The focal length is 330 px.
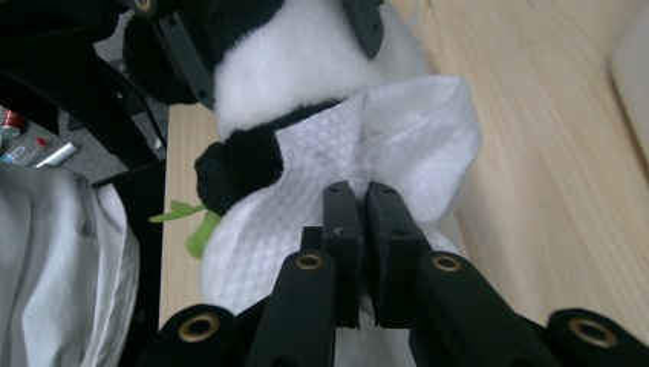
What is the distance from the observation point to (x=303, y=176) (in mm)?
113

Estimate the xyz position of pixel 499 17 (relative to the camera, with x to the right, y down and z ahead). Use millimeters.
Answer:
(156, -148, 294)

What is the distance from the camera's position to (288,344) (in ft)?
0.159

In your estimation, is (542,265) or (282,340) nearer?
(282,340)

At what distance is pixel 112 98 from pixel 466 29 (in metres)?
0.450

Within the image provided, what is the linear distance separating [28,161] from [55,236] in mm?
1233

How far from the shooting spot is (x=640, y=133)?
0.711 feet

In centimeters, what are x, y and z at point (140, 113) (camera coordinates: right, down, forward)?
(-69.0, -26.0, 123.9)

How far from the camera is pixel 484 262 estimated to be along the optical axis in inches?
8.39

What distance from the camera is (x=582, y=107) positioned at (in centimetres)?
24.5

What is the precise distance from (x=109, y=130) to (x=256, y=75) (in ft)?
1.473

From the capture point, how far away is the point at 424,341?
0.065 meters

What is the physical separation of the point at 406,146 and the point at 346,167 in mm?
23

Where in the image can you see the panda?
(291, 61)

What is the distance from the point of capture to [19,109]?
0.943 m

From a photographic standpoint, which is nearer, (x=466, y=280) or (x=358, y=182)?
(x=466, y=280)

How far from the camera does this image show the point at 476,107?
260mm

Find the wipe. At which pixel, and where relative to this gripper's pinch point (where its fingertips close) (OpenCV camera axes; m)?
(398, 130), offset (0.018, -0.025, 0.007)

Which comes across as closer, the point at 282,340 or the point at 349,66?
the point at 282,340
